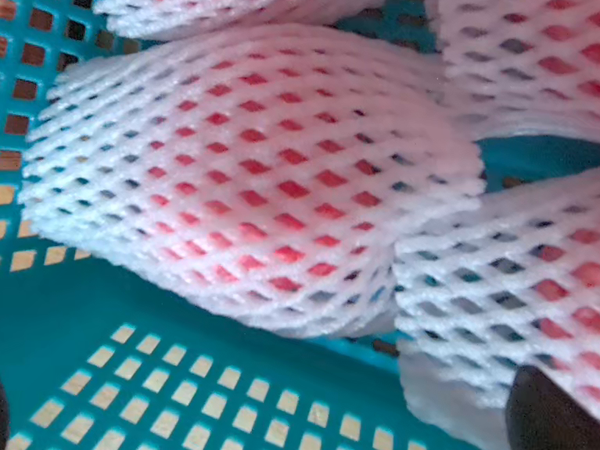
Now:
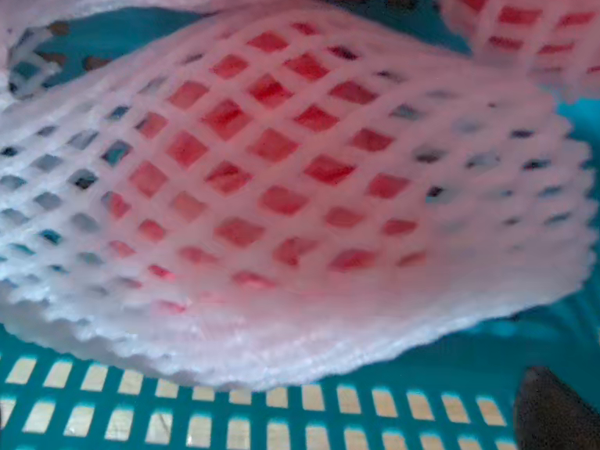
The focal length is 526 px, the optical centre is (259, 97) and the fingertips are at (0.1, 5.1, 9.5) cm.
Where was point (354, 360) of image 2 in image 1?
out of view
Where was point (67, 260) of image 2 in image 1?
[515, 358]
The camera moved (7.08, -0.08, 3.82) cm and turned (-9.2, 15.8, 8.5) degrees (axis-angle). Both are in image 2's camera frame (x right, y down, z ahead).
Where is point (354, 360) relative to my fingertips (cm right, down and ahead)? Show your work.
In image 1: out of view, so can't triangulate
Estimated depth ~ 10.6 cm
Right of the camera ~ 1.9 cm
Down from the camera ~ 5.0 cm
Offset = (right, down, depth) - fingertips = (1.9, 5.0, 10.6) - (0.1, 5.1, 9.5) = (1.8, -0.1, 1.1) cm
Would closing now pinch that exact spot? maybe
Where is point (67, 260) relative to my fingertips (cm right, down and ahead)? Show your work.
In image 1: (515, 358)
Lens distortion: small
With the camera's turn undone = (515, 358) rotated by (9.2, -15.8, -8.5) degrees = (369, 217)
Disparity in x = 369 - 67 = 302 px
Pixels from centre = 369 - 259 = 110 px
Depth = (focal length * move right - pixels from centre * move ahead) / disparity = (526 * 7.08 - 110 * 3.82) / 302 = (3724.08 - 420.2) / 302 = 3303.88 / 302 = 10.9 cm
Right of the camera ~ -4.0 cm
Down from the camera ~ 3.2 cm
Offset = (right, down, depth) - fingertips = (-4.0, 3.2, 10.9) - (0.1, 5.1, 9.5) = (-4.1, -1.9, 1.4) cm
Would closing now pinch that exact spot? no
